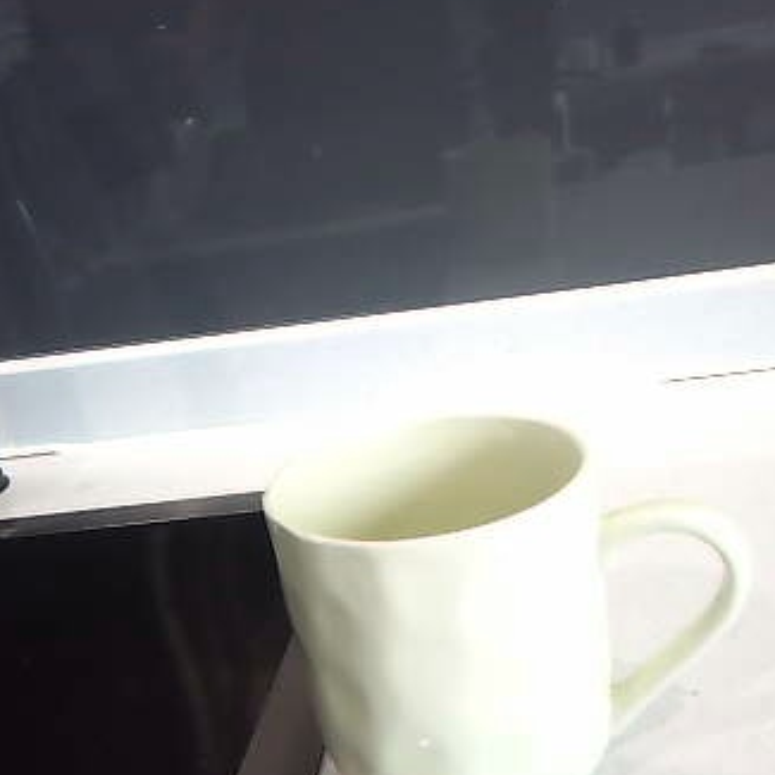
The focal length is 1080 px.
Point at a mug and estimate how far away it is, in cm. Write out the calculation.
Location: (447, 621)
Opposite edges: (311, 668), (745, 545)
Size in the image = √((745 - 311)² + (668 - 545)²) = 451 px
Real size ≈ 11.9 cm
Distance = focal length · real size / size in the image = 1080 · 11.9 / 451 = 28.5 cm
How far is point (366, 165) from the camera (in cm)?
60.4
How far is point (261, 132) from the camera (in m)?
0.600
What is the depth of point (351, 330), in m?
0.611
